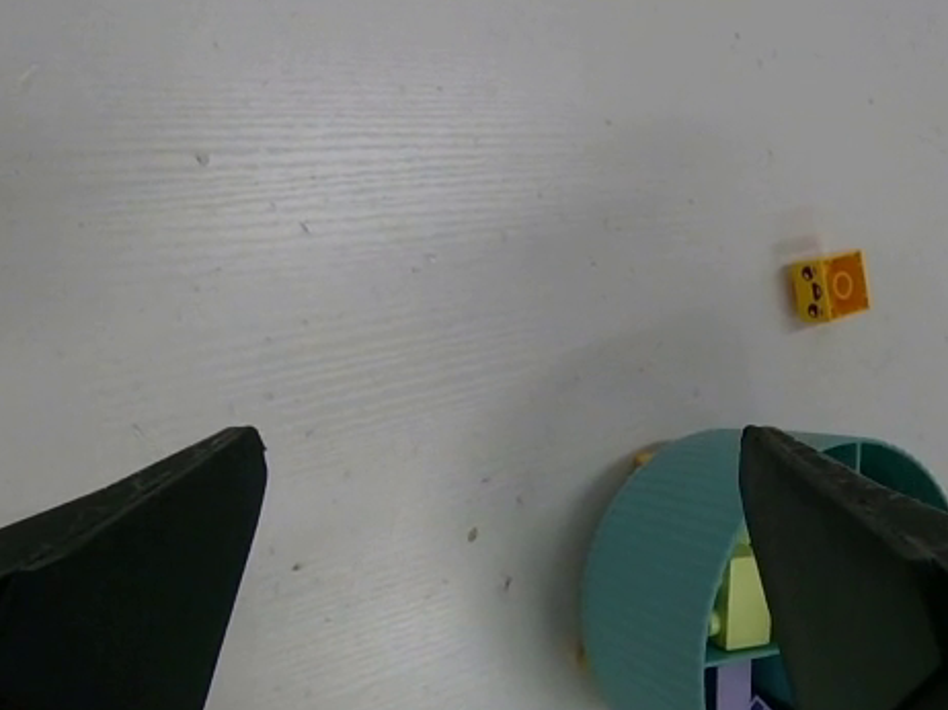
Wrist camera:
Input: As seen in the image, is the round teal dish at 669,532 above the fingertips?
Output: No.
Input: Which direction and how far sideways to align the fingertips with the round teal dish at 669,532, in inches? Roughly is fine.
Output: Right: 2in.
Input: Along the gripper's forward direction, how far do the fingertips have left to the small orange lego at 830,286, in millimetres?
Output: 196mm.
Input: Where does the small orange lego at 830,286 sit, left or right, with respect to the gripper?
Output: Right.
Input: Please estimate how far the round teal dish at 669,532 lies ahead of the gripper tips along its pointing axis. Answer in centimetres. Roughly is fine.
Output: 5cm.
